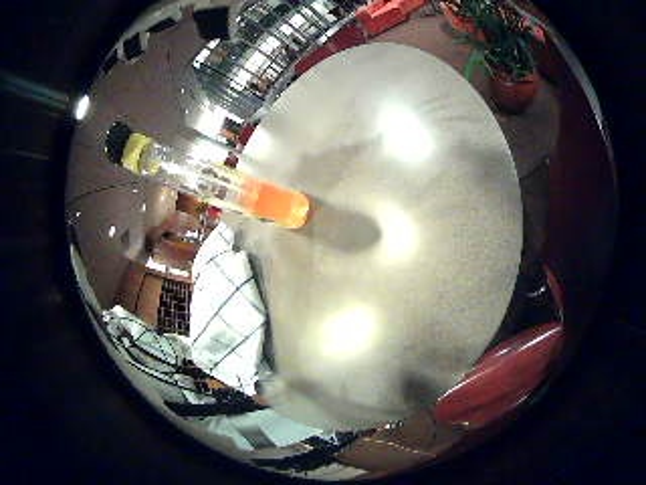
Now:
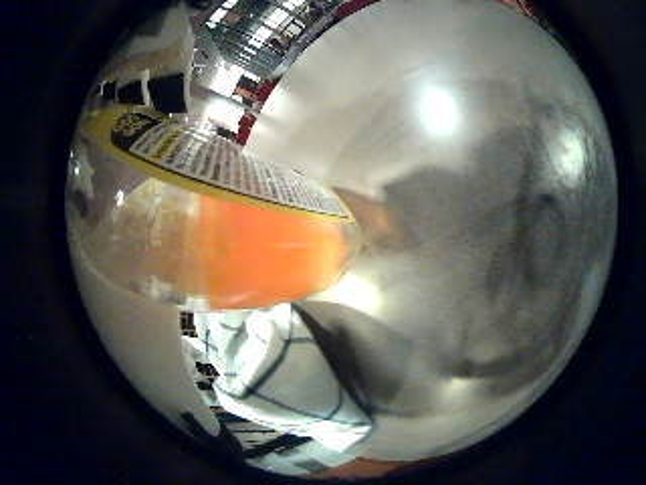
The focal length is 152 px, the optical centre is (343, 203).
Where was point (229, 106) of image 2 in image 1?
[214, 147]
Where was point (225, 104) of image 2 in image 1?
[210, 145]
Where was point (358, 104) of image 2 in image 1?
[273, 155]
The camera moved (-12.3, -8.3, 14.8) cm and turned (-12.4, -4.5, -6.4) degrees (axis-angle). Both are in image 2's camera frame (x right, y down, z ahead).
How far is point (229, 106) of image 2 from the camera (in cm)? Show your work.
Match in image 1: (214, 147)
Lens distortion: too large to triangulate
Depth by eye ≈ 300.3 cm
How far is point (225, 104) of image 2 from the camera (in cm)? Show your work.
Match in image 1: (210, 145)
Lens distortion: too large to triangulate
Depth by eye ≈ 288.4 cm
